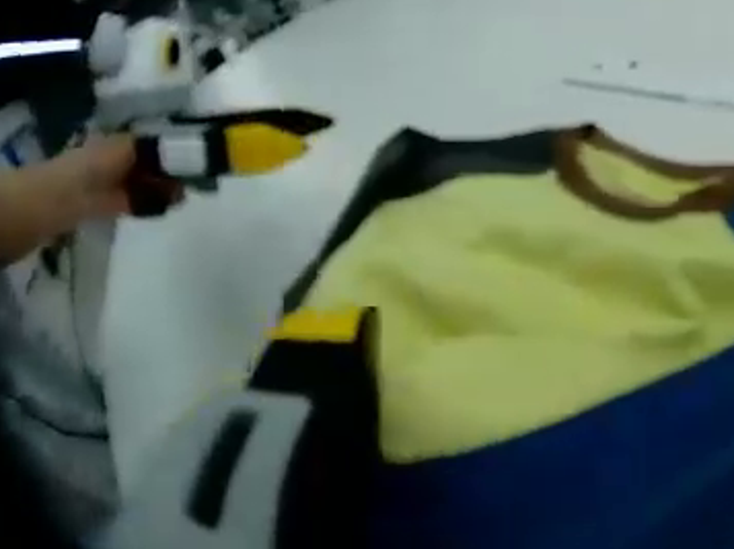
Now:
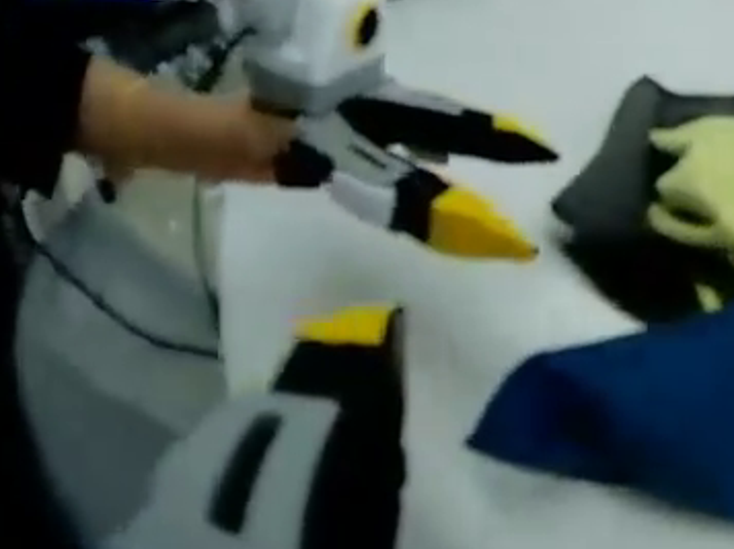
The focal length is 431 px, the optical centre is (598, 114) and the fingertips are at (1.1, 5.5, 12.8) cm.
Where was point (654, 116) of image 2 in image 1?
[398, 180]
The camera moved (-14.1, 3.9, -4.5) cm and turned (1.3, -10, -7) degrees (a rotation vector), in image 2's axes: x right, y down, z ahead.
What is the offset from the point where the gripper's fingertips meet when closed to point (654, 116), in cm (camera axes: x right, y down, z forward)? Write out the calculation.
In image 1: (398, 180)
Lens distortion: too large to triangulate
Depth ≈ 34.6 cm
Right of the camera = (x − centre x) × depth ÷ focal length = (654 − 598) × 34.6 ÷ 431 = 4.5 cm
Down from the camera = (y − centre y) × depth ÷ focal length = (116 − 114) × 34.6 ÷ 431 = 0.2 cm
From the fingertips = (right, down, depth) − fingertips = (4.5, 0.2, 34.6) − (1.1, 5.5, 12.8) = (3.4, -5.3, 21.8) cm
Is that point where the fingertips would close? no
